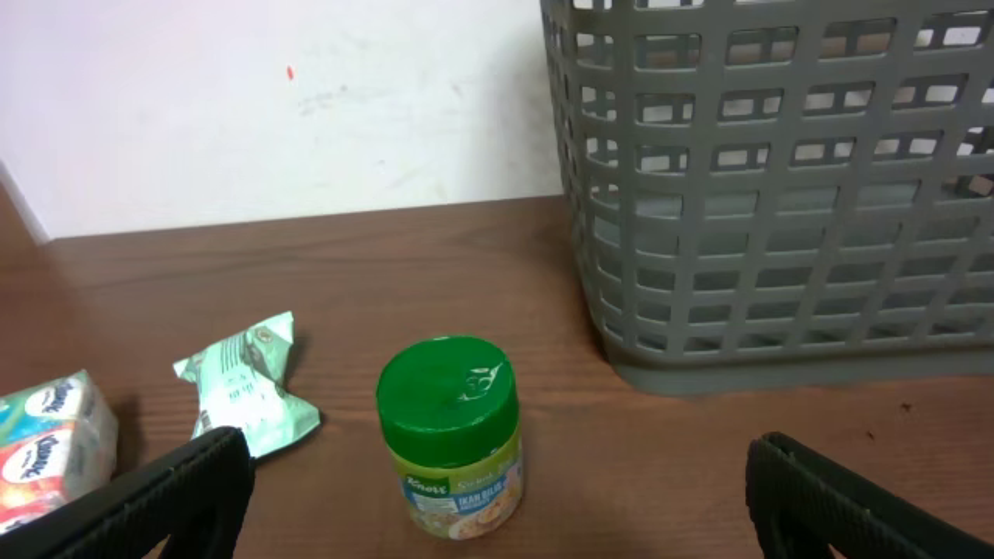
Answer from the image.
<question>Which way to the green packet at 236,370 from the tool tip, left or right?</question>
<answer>left</answer>
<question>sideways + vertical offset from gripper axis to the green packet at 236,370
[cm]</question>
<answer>16.1 left, 11.3 down</answer>
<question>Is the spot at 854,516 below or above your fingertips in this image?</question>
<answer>below</answer>
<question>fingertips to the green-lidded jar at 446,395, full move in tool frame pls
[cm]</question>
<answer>2.4 left, 7.5 down, 11.2 forward</answer>
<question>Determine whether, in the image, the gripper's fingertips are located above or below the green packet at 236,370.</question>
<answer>below</answer>
